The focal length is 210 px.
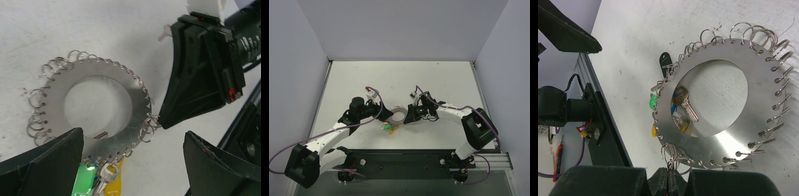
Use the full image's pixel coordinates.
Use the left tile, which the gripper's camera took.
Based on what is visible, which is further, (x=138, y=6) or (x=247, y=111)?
(x=247, y=111)

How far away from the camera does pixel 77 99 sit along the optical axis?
0.280m

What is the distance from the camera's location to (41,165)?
0.088 m

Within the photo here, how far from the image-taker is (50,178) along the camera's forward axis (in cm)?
9.6

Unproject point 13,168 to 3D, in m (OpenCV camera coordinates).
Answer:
(-0.044, 0.026, 0.077)

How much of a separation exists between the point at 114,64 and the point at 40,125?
0.408 ft

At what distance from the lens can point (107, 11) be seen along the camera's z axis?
0.348 metres

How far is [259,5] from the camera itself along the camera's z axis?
0.704 ft

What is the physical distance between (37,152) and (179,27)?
186mm

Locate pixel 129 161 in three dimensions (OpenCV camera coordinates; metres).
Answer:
(-0.001, 0.091, 0.293)

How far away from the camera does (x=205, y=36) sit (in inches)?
7.63

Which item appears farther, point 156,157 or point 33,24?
point 156,157

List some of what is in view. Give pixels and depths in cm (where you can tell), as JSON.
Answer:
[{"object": "keyring", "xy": [99, 69]}, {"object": "keys", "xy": [102, 179], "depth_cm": 24.4}]

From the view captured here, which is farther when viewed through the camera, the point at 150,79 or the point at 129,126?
the point at 150,79

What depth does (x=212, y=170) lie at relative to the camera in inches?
3.35

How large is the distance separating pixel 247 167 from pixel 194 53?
0.482 feet

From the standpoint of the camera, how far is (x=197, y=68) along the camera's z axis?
0.691 ft

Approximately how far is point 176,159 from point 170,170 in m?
0.023
